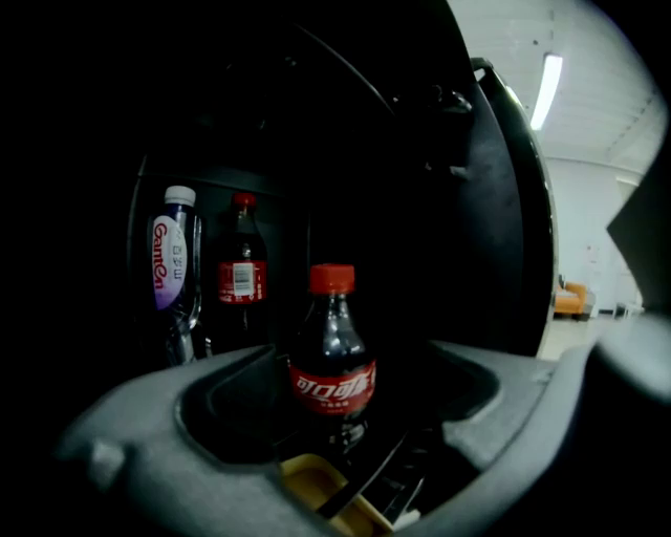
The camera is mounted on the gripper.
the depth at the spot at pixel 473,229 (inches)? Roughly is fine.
6

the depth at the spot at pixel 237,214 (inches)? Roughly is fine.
7

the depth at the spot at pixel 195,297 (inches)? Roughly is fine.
5

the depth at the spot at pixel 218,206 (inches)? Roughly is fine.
8

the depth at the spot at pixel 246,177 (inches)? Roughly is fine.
9

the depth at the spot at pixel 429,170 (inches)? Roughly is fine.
7

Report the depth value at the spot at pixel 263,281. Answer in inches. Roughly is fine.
8

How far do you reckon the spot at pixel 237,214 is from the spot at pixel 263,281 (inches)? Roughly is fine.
4

